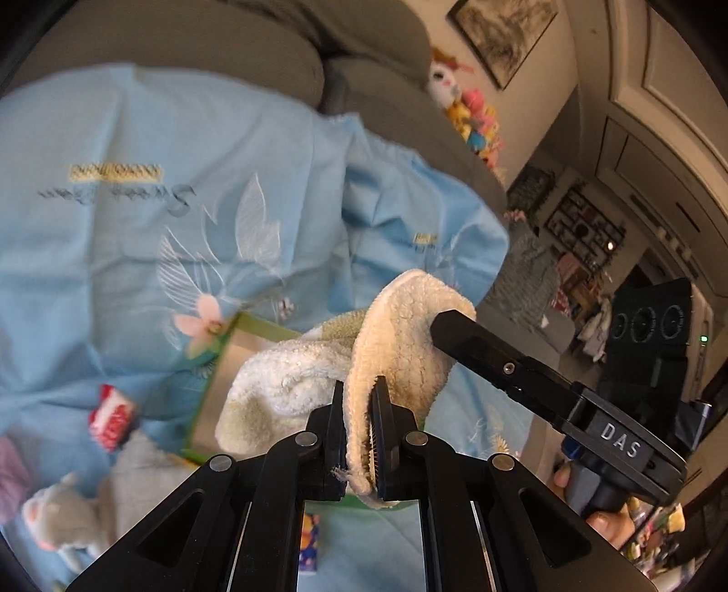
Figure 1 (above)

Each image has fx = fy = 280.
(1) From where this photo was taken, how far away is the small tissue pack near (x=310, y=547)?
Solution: 20.8 cm
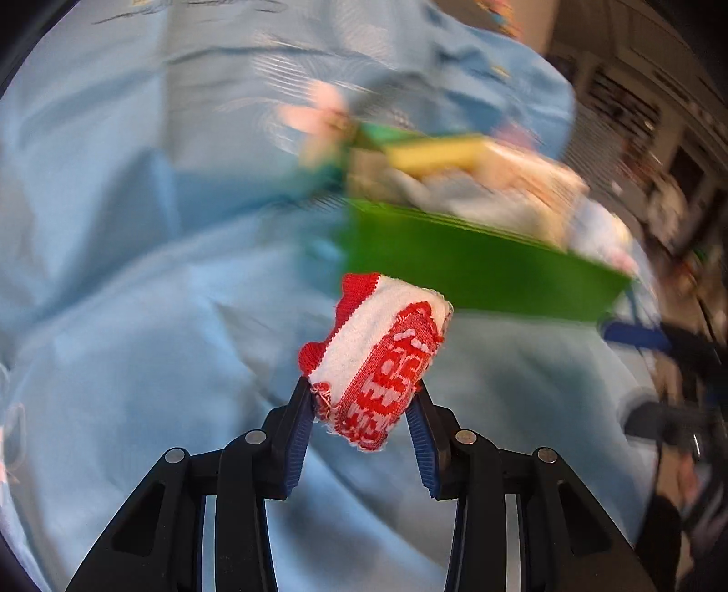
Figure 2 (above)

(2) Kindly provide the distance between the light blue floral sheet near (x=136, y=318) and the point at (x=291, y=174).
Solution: 17.8 cm
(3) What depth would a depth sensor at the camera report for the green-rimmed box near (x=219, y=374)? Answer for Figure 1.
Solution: 29.6 cm
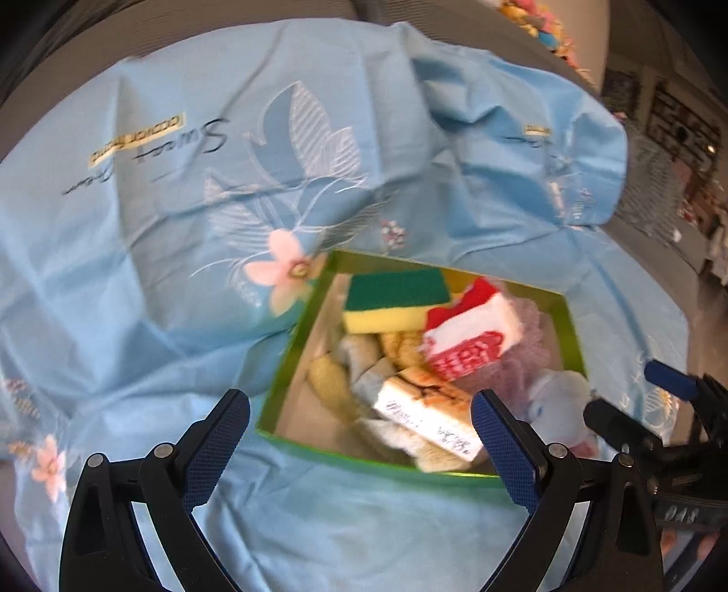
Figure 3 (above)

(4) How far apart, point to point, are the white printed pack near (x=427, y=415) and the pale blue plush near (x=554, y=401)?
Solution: 10.5 cm
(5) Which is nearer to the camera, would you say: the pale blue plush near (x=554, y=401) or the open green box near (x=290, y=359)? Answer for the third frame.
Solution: the pale blue plush
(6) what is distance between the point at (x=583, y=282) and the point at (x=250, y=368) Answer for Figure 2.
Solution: 25.3 cm
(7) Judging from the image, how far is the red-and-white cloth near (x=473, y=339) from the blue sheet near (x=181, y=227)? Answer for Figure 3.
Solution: 24.6 cm
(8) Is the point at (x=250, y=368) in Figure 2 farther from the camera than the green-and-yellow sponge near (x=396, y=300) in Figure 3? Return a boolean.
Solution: false
